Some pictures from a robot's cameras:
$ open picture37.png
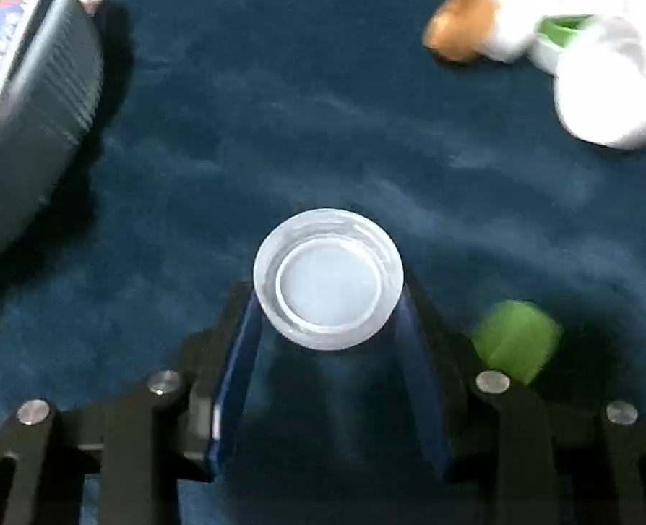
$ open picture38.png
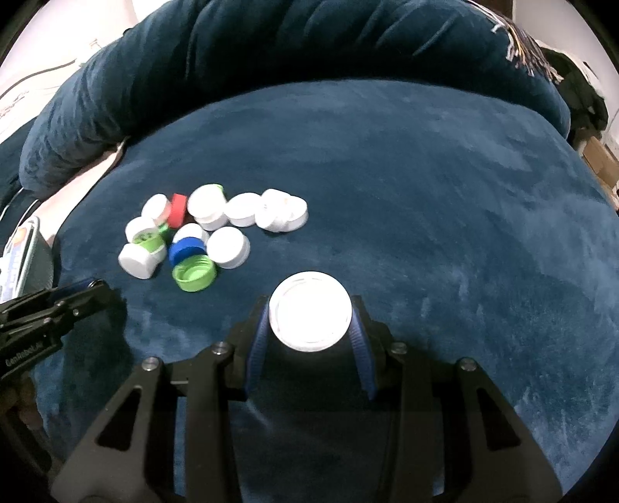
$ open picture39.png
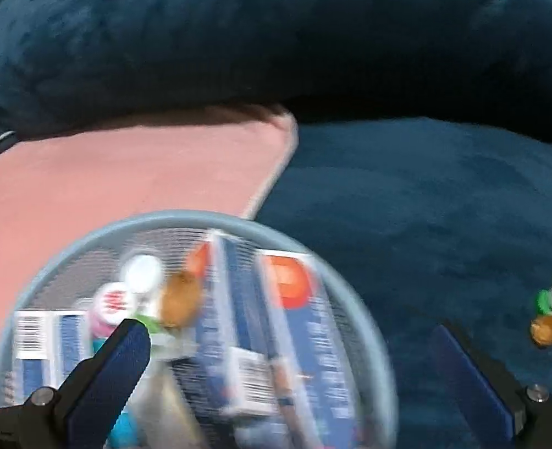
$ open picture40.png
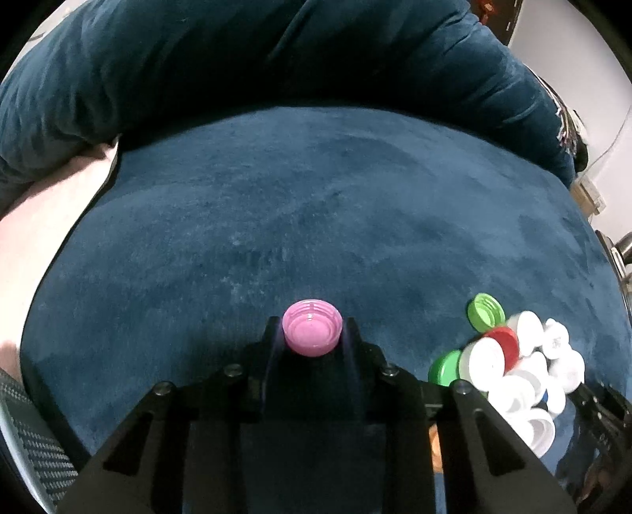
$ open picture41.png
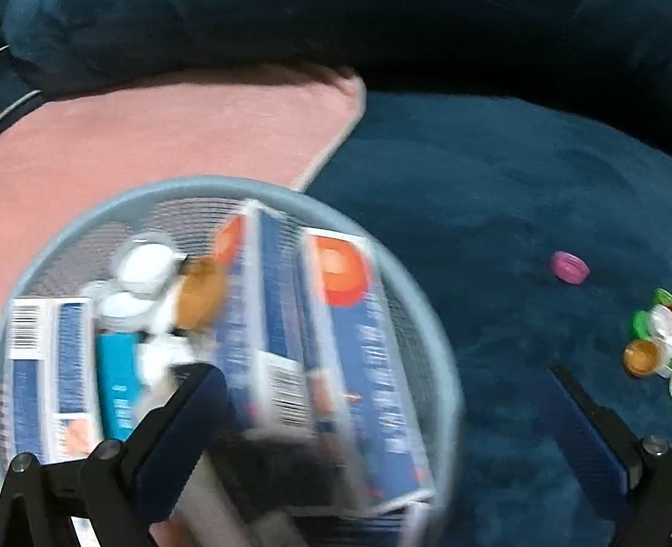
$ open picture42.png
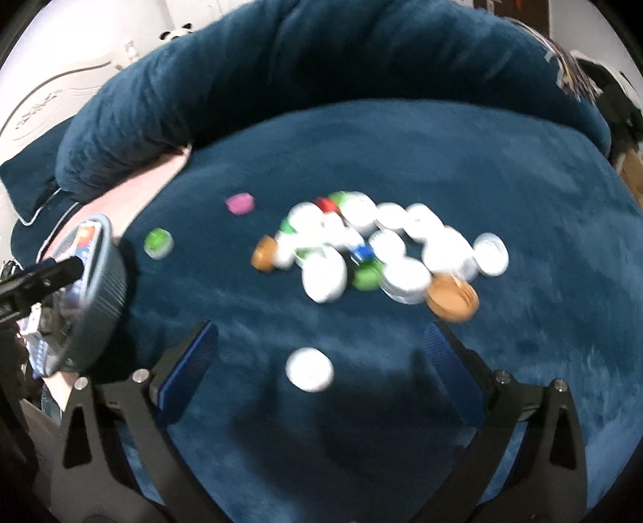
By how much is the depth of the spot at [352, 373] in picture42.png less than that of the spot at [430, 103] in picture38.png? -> 5.4 inches
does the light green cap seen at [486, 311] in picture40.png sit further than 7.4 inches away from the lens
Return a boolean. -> False
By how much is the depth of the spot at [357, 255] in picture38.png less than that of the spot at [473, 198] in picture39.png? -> 8.9 inches
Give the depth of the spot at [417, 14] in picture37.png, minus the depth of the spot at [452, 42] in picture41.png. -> -7.6 inches
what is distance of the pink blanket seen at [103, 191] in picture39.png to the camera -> Approximately 14.7 inches
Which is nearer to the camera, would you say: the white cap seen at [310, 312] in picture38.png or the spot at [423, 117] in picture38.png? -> The white cap seen at [310, 312] in picture38.png
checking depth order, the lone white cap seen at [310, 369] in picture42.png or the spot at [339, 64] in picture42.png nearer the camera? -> The lone white cap seen at [310, 369] in picture42.png
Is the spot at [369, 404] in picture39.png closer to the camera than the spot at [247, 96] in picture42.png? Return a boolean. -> True
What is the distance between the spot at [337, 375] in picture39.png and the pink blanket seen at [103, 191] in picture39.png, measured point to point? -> Approximately 13.4 inches
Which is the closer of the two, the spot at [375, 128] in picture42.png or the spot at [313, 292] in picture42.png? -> The spot at [313, 292] in picture42.png
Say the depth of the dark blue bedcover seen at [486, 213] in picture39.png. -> Approximately 14.4 inches
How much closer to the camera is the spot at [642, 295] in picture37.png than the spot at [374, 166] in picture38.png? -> 4.3 inches
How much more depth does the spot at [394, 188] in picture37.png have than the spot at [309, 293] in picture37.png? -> Approximately 1.2 inches
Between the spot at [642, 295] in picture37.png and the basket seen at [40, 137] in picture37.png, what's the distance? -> Approximately 10.7 inches
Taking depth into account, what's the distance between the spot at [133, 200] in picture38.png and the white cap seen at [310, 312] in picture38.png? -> Approximately 11.3 inches
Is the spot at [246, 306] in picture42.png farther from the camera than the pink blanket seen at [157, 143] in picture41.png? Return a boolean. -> False
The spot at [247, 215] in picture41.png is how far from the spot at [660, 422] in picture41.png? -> Approximately 13.5 inches
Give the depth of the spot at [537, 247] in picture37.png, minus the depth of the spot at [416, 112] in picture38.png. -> -6.1 inches
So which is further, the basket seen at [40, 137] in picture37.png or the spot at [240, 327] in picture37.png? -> The basket seen at [40, 137] in picture37.png
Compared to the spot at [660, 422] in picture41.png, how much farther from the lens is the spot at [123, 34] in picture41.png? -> Approximately 5.4 inches
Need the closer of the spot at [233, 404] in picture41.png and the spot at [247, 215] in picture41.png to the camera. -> The spot at [233, 404] in picture41.png
